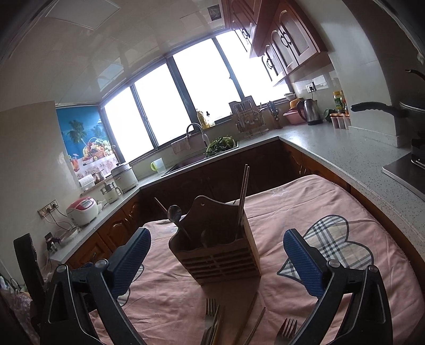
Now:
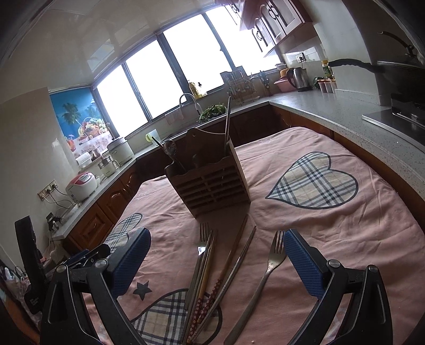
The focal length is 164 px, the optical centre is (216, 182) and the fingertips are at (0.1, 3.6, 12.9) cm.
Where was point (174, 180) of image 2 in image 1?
[179, 254]
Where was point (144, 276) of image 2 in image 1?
[148, 339]
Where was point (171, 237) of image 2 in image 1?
[175, 304]
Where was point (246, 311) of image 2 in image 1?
out of view
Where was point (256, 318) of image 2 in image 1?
out of view
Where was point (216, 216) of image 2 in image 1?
[223, 289]
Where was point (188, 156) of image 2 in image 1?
[195, 227]
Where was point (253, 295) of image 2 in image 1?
out of view
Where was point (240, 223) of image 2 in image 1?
[249, 301]
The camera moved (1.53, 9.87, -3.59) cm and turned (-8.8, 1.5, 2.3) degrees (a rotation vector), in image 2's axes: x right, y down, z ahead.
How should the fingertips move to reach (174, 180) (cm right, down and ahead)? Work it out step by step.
Match in image 1: (179, 254)
Lens distortion: too large to triangulate
Depth ≈ 33.3 cm
Right of the camera = (x - centre x) * depth / focal length = (174 - 216) * 33.3 / 164 = -8.5 cm
Down from the camera = (y - centre y) * depth / focal length = (180 - 182) * 33.3 / 164 = -0.4 cm
From the fingertips = (right, down, depth) - fingertips = (-8.5, -0.4, 33.3) - (0.1, 3.6, 12.9) = (-8.6, -4.0, 20.4) cm
Between the fingers? no
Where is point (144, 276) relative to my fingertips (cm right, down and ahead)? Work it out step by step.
Match in image 1: (148, 339)
Lens distortion: too large to triangulate
Depth ≈ 26.7 cm
Right of the camera ≈ -14.4 cm
Down from the camera ≈ 19.0 cm
From the fingertips = (right, down, depth) - fingertips = (-14.4, 19.0, 26.7) - (0.1, 3.6, 12.9) = (-14.5, 15.4, 13.8) cm
Between the fingers? no
